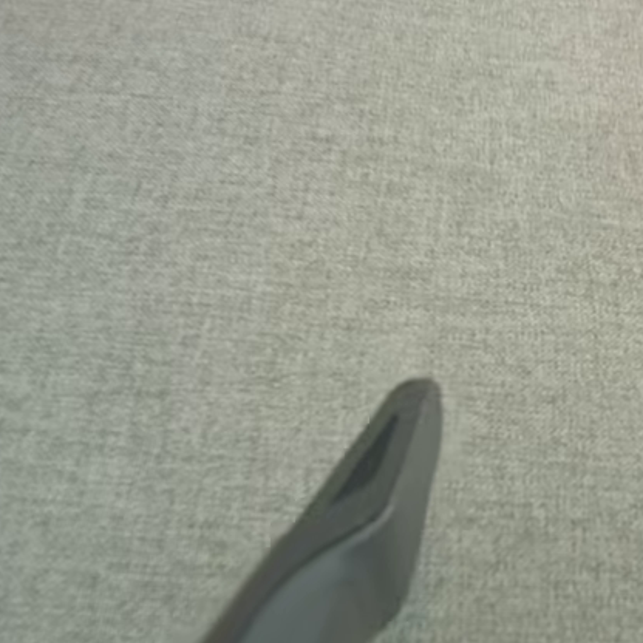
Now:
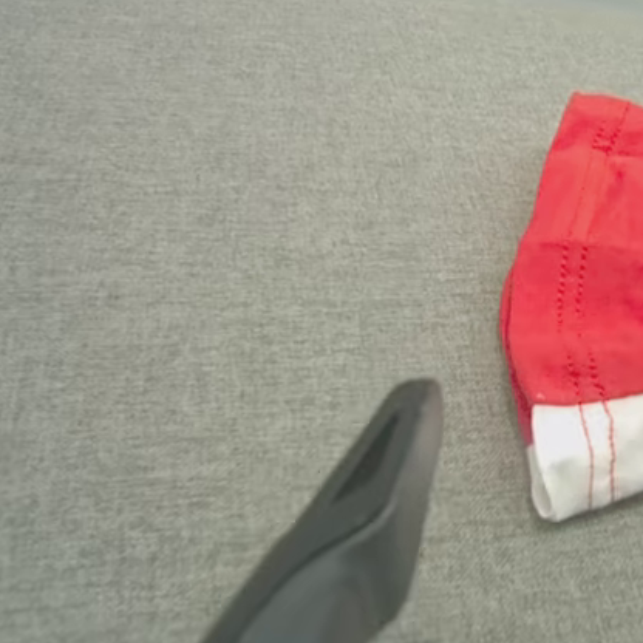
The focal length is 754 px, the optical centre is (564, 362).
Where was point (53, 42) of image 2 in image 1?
out of view
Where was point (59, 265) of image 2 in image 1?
[500, 52]
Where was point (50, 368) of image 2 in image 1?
[508, 129]
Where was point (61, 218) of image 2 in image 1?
[493, 17]
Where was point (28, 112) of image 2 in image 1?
out of view
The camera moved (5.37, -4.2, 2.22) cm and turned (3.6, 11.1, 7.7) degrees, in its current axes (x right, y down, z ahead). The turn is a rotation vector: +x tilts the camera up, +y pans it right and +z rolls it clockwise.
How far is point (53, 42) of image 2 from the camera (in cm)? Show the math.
Same point in image 1: out of view, so can't triangulate
Depth by eye ≈ 24.3 cm
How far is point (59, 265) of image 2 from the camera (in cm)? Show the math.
Same point in image 1: (500, 52)
Lens distortion: too large to triangulate
Depth by eye ≈ 17.6 cm
